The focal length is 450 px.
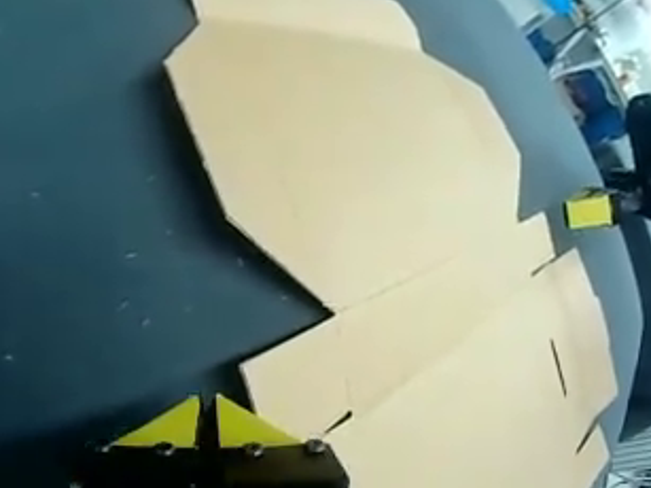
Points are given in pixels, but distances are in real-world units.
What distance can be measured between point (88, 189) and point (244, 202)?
0.052 m

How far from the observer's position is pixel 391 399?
0.174 metres

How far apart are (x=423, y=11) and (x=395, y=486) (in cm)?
36.3

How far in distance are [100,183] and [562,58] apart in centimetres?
424.4

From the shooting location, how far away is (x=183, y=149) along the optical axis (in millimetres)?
151

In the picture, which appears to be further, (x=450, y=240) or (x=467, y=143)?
(x=467, y=143)

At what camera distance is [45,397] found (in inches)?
3.79

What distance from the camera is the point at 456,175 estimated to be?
0.869 feet

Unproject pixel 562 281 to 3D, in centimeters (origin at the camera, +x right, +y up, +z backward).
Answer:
(19.9, -2.9, -33.1)

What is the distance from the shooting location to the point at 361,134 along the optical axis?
8.55 inches

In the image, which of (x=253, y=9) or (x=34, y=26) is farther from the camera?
(x=253, y=9)

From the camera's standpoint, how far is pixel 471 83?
1.070 ft

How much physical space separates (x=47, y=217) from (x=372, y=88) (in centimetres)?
18.6

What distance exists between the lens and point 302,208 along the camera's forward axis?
6.79 inches

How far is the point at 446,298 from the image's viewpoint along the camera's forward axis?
21.7 cm

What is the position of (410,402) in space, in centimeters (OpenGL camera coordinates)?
(3.9, -6.6, -18.0)

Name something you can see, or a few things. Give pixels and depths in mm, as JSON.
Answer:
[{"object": "box", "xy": [357, 145], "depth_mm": 212}]
